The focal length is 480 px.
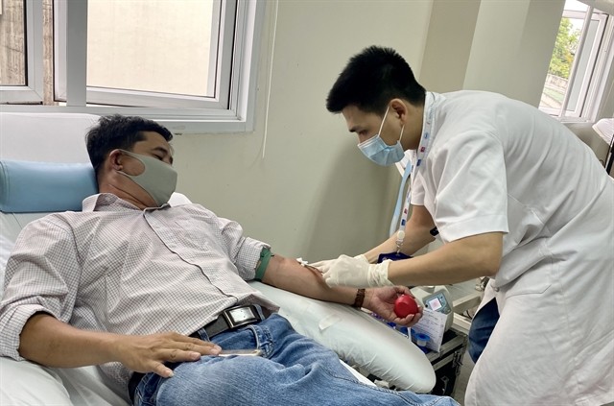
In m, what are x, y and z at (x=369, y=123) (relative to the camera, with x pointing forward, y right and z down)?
(1.39, 0.18, -0.23)

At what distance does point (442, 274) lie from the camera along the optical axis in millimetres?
1225

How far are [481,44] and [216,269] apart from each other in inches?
88.5

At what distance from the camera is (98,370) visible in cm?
121

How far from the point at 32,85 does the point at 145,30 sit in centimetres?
59

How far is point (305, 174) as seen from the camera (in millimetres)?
2570

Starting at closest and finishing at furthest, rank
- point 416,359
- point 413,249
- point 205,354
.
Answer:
point 205,354 → point 416,359 → point 413,249

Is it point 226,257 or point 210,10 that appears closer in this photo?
point 226,257

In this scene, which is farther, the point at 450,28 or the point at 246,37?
the point at 450,28

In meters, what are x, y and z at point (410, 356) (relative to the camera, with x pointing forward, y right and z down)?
(1.36, 0.29, 0.43)

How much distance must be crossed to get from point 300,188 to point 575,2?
3.74 metres

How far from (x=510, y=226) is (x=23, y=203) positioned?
136 cm

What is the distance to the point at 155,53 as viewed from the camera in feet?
7.14

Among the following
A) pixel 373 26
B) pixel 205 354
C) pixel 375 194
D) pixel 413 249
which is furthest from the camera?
pixel 375 194

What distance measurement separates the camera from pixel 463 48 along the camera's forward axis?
2.81m

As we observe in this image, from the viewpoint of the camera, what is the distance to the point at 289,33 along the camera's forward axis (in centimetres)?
224

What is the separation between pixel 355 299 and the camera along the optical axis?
5.18 feet

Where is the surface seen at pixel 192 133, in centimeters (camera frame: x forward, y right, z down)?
(201, -48, -29)

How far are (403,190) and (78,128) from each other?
5.76ft

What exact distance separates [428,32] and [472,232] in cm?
209

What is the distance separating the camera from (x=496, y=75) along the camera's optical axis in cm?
290

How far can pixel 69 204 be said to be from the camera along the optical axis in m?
1.39

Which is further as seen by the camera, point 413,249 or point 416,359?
point 413,249
